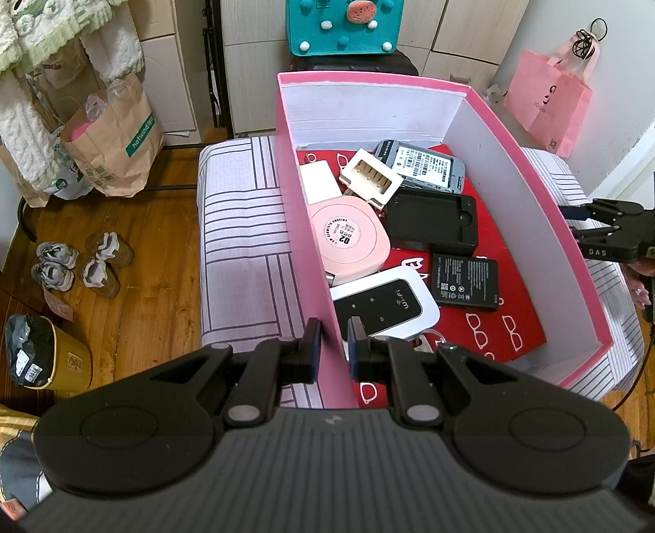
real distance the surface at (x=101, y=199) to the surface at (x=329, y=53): 108.5 cm.
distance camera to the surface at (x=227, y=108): 99.1 cm.
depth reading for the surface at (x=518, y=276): 25.1 cm.
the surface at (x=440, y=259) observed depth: 26.1 cm.
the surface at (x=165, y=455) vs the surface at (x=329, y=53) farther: The surface at (x=329, y=53).
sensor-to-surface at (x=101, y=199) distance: 103.2 cm.
